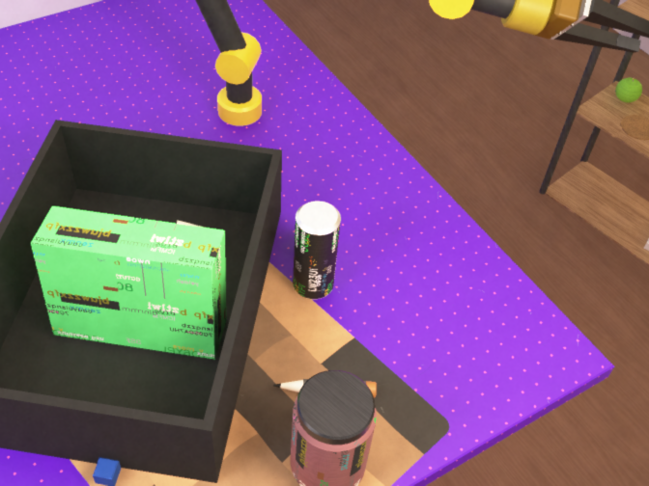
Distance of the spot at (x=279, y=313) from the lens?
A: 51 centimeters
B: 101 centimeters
B

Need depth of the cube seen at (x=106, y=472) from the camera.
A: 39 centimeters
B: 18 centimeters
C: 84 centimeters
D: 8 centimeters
C

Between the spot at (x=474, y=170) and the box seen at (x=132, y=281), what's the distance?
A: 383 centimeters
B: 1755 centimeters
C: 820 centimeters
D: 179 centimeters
D

